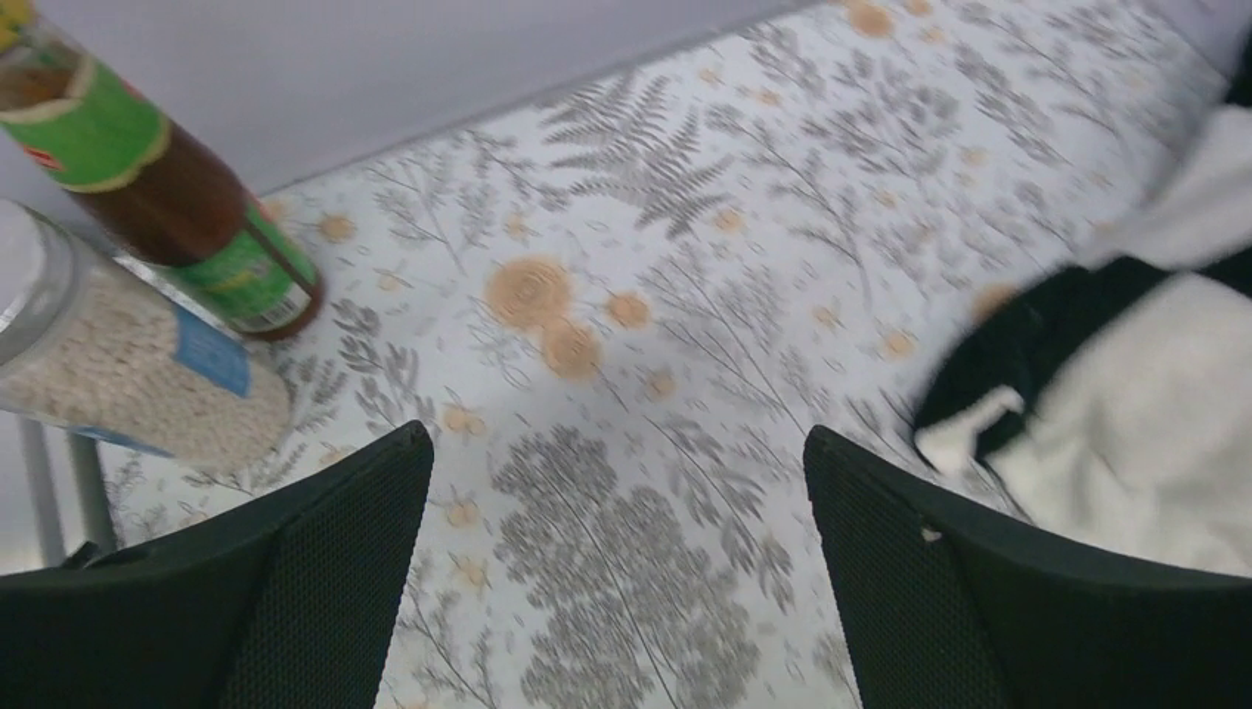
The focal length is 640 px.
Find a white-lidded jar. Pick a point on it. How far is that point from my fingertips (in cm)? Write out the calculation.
Where the fingertips would meet: at (619, 442), depth: about 14.9 cm
White-lidded jar: at (123, 370), depth: about 21.7 cm
Ahead = object depth - fingertip depth = 21.7 - 14.9 = 6.8 cm
Right of the fingertips: about -17.3 cm
Down from the fingertips: about -1.6 cm
Total distance = sqrt(ahead^2 + right^2 + down^2) = sqrt(6.8^2 + (-17.3)^2 + (-1.6)^2) = 18.7 cm
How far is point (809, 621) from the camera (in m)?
0.291
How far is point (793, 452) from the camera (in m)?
0.318
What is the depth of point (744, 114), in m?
0.393
